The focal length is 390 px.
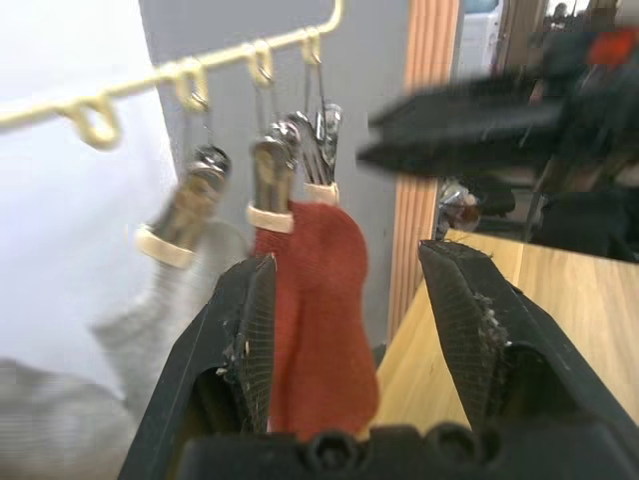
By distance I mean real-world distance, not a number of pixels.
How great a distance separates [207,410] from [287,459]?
1.9cm

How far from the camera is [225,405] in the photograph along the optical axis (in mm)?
67

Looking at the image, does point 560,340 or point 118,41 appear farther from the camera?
point 118,41

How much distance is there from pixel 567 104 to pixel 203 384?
0.14 metres

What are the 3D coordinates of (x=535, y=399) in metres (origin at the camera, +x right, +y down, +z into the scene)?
(0.035, 0.026, 0.064)

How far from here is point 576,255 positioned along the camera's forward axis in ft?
1.59

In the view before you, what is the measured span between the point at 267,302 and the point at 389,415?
0.893 ft

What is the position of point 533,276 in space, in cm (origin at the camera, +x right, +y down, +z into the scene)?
(25.0, 4.4, 46.2)

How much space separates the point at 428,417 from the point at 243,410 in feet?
0.96

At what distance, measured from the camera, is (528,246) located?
1.674 feet

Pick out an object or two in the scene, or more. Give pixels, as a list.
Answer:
- grey sock (150,321)
- clips (269,179)
- red sock (320,300)

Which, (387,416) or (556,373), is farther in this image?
(387,416)

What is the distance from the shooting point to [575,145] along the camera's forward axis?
130mm

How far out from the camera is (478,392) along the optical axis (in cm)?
7.3

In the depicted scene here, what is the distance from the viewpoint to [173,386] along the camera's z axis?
63mm

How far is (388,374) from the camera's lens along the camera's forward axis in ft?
1.15

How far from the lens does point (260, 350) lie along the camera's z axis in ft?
0.26

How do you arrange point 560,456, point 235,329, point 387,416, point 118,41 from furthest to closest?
point 118,41 → point 387,416 → point 235,329 → point 560,456
